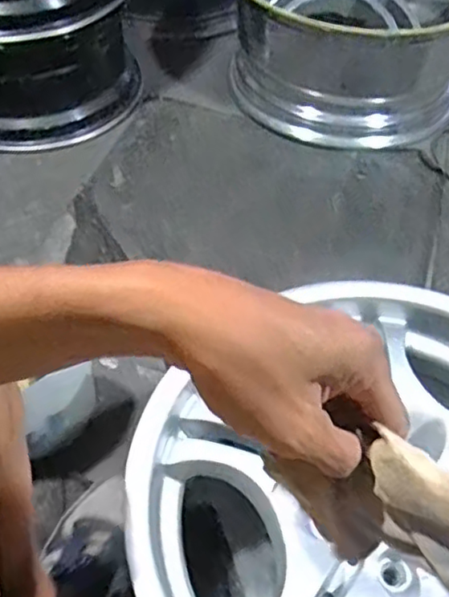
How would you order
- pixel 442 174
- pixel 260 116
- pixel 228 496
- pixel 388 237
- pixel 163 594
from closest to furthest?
pixel 163 594, pixel 228 496, pixel 388 237, pixel 442 174, pixel 260 116

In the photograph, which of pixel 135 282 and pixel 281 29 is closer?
pixel 135 282

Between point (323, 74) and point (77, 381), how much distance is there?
2.596ft

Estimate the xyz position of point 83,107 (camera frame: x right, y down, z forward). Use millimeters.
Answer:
(-272, -371, 1278)

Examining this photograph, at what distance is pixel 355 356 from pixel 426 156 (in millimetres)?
1030

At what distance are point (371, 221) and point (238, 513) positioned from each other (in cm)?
56.9

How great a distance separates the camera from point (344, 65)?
1189 millimetres

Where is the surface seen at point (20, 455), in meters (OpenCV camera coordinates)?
(-0.136, 0.106, 0.431)

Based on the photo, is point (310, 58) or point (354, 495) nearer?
point (354, 495)

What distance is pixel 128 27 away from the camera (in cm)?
151.1

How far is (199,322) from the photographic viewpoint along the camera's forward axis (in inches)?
9.63

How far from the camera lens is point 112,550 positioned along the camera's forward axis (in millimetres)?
642

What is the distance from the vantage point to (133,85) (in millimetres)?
1369

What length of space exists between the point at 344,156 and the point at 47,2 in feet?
1.927

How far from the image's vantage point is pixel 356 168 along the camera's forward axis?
119.6 cm

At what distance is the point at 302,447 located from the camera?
262 mm

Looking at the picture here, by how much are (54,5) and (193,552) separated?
36.65 inches

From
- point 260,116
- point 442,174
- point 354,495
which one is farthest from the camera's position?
point 260,116

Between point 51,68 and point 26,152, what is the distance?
17.0 cm

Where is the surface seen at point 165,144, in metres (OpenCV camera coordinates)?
(-0.114, -0.298, 1.267)

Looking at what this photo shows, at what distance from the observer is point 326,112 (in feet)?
4.178

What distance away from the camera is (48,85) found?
1232 mm
